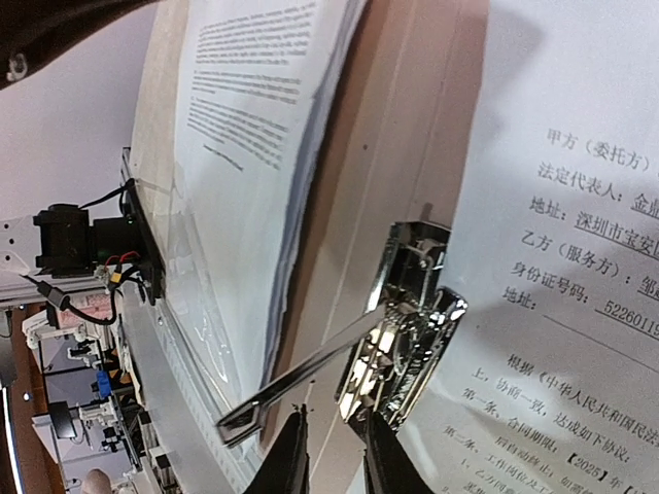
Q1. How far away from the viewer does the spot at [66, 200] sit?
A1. 20.2 inches

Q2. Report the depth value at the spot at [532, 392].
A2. 3.3 inches

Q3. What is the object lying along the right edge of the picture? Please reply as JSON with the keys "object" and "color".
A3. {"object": "printed paper document", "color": "white"}

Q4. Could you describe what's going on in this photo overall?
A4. A camera on a gripper looks down at a tan surface with printed papers on either side of a shiny metal clip with a long lever. Dark gripper tips show at the bottom edge. In the background on the left there is a black device with cables and a cluttered work area.

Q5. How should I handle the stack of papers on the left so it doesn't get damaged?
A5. Hold the stack together by its edges and lift it gently so the sheets don't crease or slip apart.

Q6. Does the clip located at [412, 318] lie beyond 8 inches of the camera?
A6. no

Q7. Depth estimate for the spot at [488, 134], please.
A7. 3.5 inches

